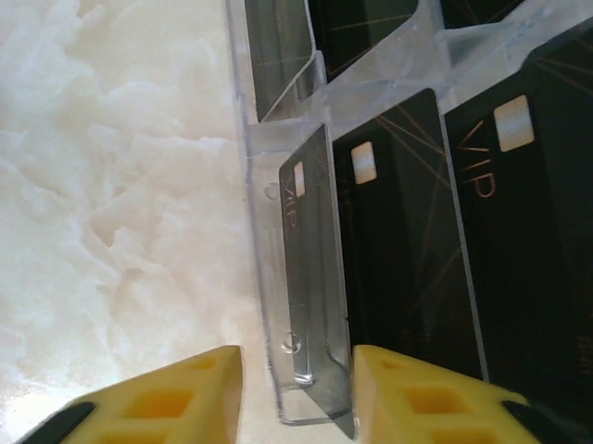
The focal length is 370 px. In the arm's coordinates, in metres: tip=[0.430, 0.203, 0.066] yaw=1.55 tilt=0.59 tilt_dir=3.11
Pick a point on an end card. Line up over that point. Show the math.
End card: at (315, 277)
Spot straight below the gripper: (298, 348)
Error right in the image ≈ 0.005 m
Error up in the image ≈ 0.022 m
Image right, in the arm's axes = (cos(yaw), sin(yaw)) = (cos(1.55), sin(1.55)) = (0.021, 1.000)
Image up, in the arm's axes = (-sin(yaw), cos(yaw)) = (-1.000, 0.021)
Move = error right · image right + error up · image up = 0.005 · (0.021, 1.000) + 0.022 · (-1.000, 0.021) = (-0.022, 0.005) m
New position = tip + move = (0.430, 0.203) + (-0.022, 0.005) = (0.408, 0.208) m
Length of the move = √((-0.022)² + 0.005²) = 0.023 m
Lined up to begin with (within 0.02 m)? 0.023 ≥ 0.02, so no
